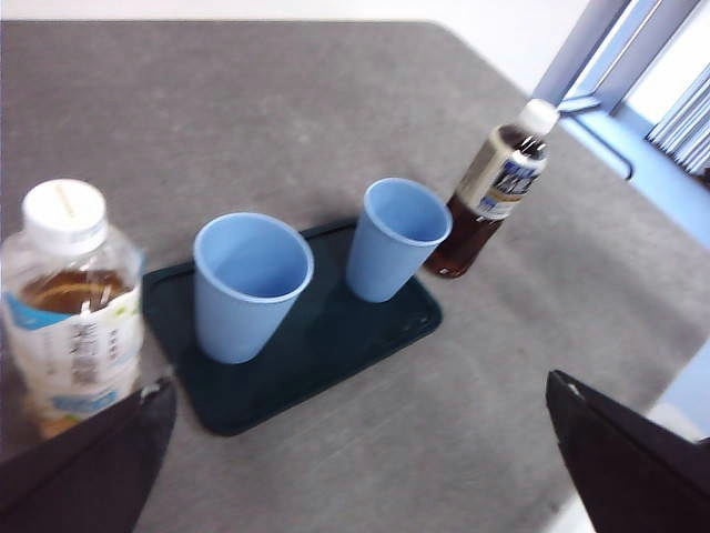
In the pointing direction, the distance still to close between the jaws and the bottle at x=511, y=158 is 356 mm.
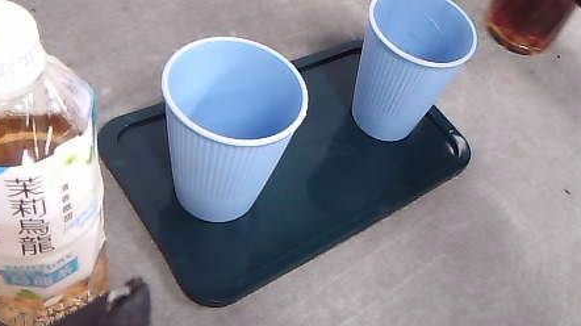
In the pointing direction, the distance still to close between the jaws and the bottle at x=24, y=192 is 105 mm.
